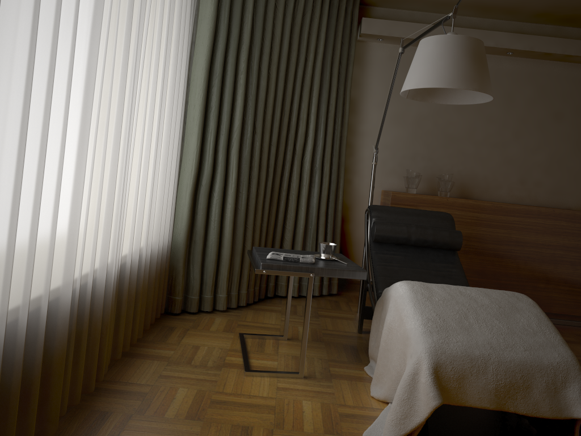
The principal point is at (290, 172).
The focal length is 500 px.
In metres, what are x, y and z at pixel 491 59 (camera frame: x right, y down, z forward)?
(1.75, -0.99, 4.36)

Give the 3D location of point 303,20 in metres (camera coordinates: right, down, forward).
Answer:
(0.10, -1.13, 3.73)

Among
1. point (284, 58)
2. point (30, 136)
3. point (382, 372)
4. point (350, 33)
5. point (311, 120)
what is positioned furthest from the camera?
point (350, 33)

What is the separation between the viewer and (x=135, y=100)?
2112mm

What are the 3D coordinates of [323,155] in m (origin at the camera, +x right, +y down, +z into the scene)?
(0.26, -0.14, 3.99)

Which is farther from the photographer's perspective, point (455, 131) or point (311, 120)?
point (455, 131)

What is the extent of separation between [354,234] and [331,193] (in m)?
0.53

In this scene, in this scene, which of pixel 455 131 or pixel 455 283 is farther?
pixel 455 131

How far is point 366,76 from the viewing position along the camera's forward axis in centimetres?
436

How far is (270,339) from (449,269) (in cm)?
116

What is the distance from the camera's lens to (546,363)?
183 centimetres

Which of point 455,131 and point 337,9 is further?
point 455,131

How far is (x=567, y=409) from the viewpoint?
5.79ft

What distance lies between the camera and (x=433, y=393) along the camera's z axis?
1743 mm

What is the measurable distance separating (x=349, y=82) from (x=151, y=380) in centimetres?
279

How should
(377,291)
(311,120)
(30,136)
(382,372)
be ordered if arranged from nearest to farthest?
(30,136)
(382,372)
(377,291)
(311,120)

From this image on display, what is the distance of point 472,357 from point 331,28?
2799 millimetres

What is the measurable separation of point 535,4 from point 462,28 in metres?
0.56

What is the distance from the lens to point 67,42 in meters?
1.46

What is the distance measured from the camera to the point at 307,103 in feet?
12.5

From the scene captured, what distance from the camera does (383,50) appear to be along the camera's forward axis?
4.36 m

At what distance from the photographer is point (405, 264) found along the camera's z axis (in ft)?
10.1

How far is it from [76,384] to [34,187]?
0.85 m
